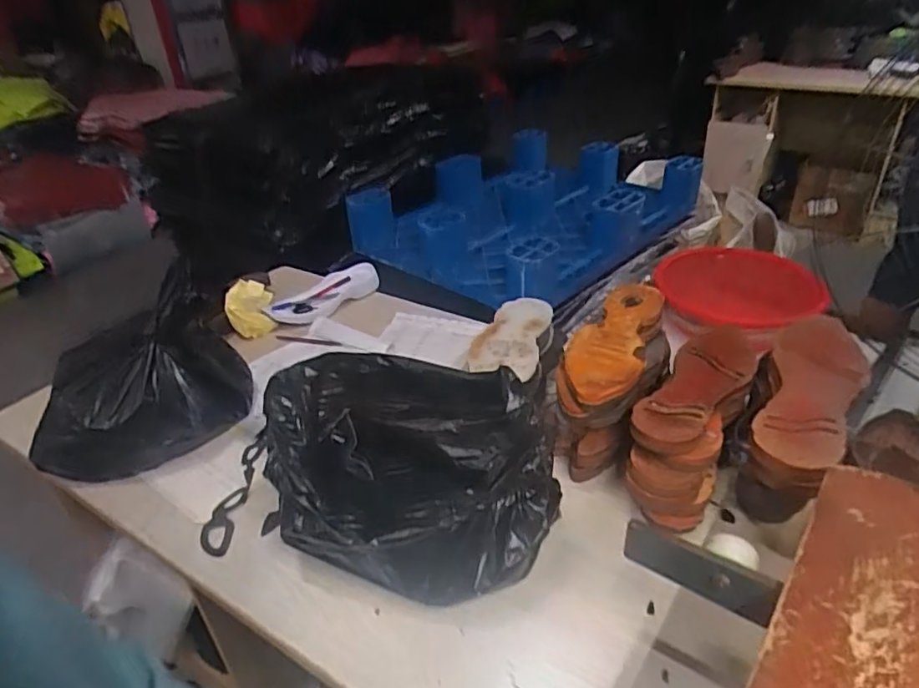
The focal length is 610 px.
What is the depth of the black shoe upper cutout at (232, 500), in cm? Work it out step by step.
Edge pixels: (263, 428), (215, 557)
Physical span ≈ 19.5 cm
Apparent span = √((263 − 215)² + (557 − 428)²) = 138 px
Depth = focal length × physical span / apparent span = 610 × 19.5 / 138 = 86.2 cm
